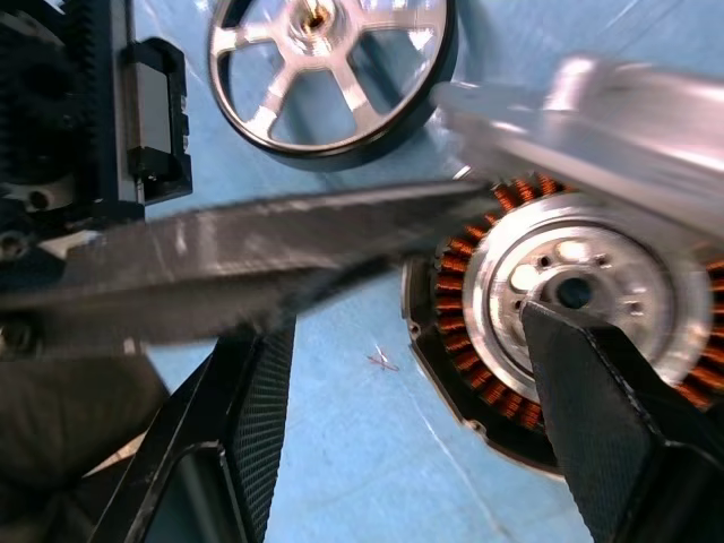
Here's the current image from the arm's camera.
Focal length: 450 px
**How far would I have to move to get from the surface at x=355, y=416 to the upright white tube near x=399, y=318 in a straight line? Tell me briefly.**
I can't spot any upright white tube.

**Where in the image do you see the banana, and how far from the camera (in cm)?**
I don't see the banana anywhere in the frame.

